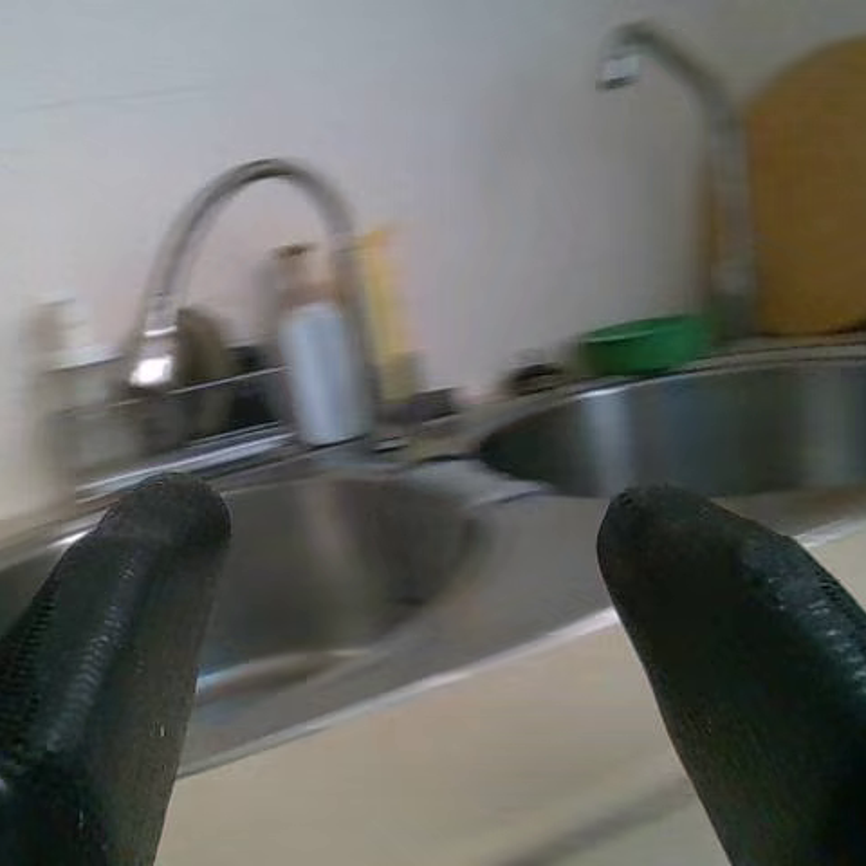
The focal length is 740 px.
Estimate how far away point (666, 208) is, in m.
0.864
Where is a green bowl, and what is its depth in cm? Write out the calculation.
Pixel: (643, 341)
Endpoints: (579, 358), (709, 338)
Apparent size = √((709 - 579)² + (358 - 338)²) = 132 px
Real size ≈ 13.4 cm
Depth = focal length · real size / apparent size = 740 · 13.4 / 132 = 75.1 cm
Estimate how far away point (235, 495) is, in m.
0.609
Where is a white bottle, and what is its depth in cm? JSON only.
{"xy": [325, 370], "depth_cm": 68.5}
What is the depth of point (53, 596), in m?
0.069
